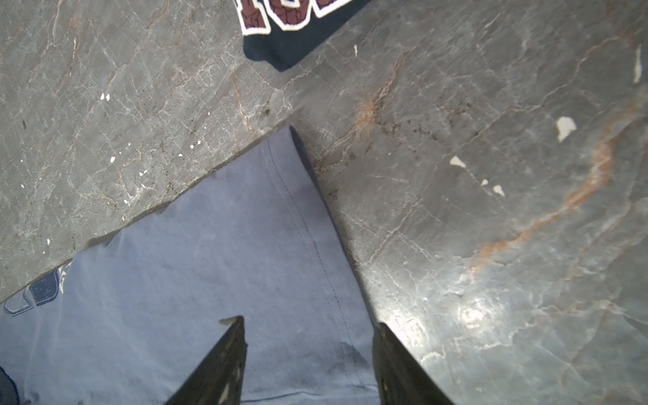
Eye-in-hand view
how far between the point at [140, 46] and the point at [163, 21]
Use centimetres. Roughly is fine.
Close to 3 centimetres.
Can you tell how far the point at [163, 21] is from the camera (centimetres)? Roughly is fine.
18 centimetres or so.
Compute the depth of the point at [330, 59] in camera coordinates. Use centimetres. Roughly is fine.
About 14 centimetres from the camera.
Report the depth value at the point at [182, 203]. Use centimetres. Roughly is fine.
Close to 18 centimetres.
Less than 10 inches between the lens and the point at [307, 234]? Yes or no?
yes
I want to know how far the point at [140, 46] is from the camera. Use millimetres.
About 189 millimetres.
